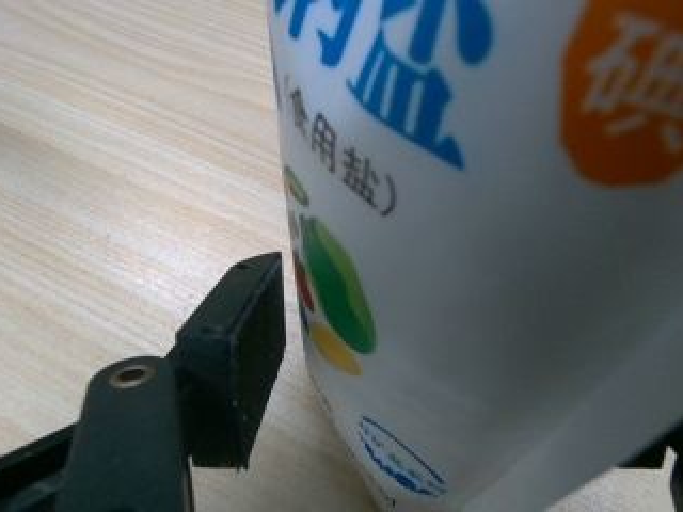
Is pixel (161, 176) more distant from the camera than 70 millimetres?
Yep

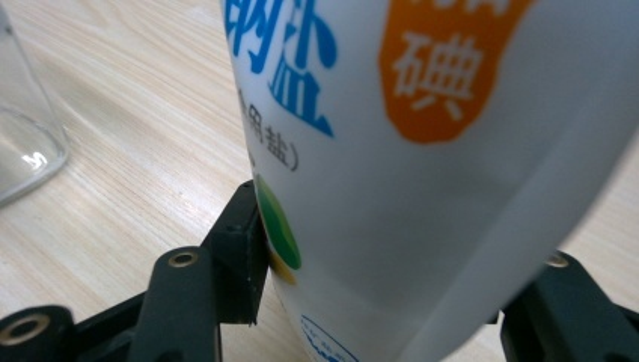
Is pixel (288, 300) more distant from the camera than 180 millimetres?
Nope

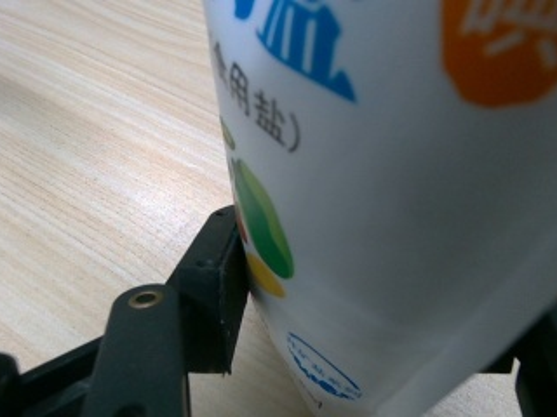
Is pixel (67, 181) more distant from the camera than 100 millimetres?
Yep

